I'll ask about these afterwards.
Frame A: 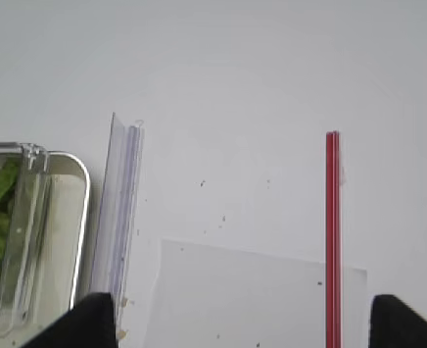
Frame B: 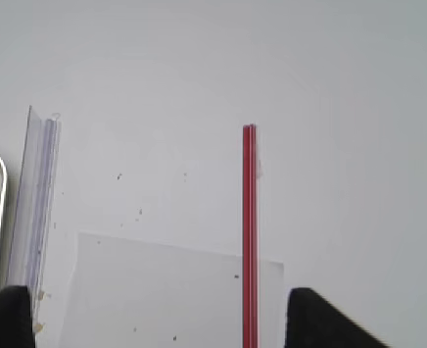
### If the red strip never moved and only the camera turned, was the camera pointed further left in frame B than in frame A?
no

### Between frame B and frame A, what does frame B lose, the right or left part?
left

